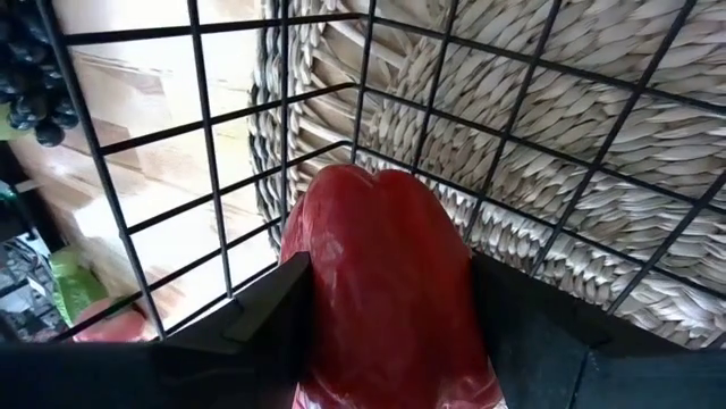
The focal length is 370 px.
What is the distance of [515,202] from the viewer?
140 millimetres

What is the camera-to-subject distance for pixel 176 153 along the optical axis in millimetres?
259

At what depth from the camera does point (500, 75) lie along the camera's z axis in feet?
0.397

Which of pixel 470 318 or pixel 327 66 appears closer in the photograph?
pixel 470 318

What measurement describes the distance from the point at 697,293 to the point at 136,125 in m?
0.329

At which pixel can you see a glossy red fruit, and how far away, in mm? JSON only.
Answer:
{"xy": [380, 261], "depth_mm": 85}

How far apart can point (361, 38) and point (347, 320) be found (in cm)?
10.9

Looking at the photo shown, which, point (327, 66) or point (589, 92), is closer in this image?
point (589, 92)

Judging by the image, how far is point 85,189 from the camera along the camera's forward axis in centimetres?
39.6

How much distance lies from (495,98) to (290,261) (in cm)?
8.7

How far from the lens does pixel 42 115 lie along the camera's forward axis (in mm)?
276

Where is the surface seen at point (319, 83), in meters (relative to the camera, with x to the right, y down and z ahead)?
(-0.020, -0.054, 0.161)

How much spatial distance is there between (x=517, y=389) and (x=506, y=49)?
9.8 centimetres

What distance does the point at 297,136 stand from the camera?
7.17 inches

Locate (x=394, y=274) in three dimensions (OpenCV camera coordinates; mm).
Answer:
(7, 15, 84)

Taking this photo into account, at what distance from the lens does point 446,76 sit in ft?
0.428

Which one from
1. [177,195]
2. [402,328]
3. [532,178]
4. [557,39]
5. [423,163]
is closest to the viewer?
[402,328]

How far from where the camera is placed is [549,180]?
12.9 cm
